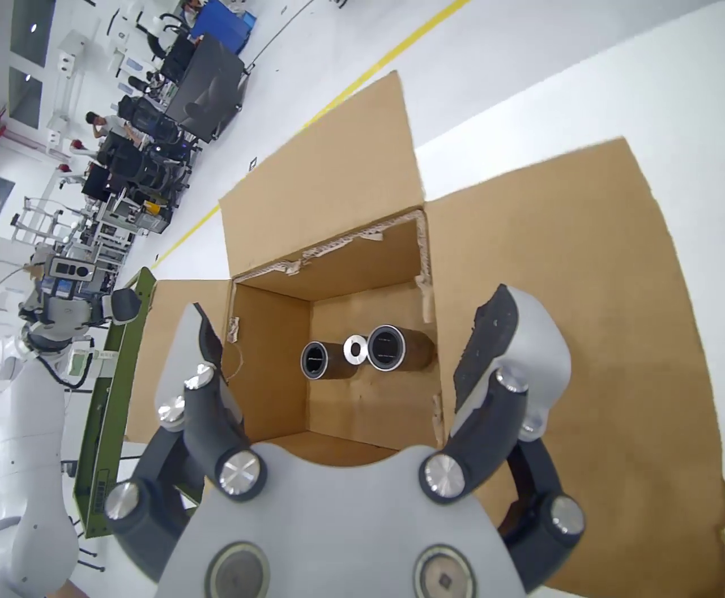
Q1. What's the depth to the point at (298, 162)?
A) 48 mm B) 86 mm C) 157 mm D) 283 mm
A1. D

Q2. What's the depth to the point at (410, 475)?
A) 56 mm B) 30 mm C) 17 mm
A2. A

Q3. What's the depth to the point at (191, 438)?
A) 33 mm B) 66 mm
A3. B

Q4. What's the depth to the point at (565, 147)?
A) 289 mm B) 41 mm C) 79 mm D) 151 mm
A4. A

Q5. What's the depth to the point at (416, 385)?
A) 600 mm B) 335 mm C) 187 mm
A5. B

Q6. What's the depth to the point at (541, 486)?
A) 67 mm B) 39 mm C) 14 mm D) 23 mm
A6. A

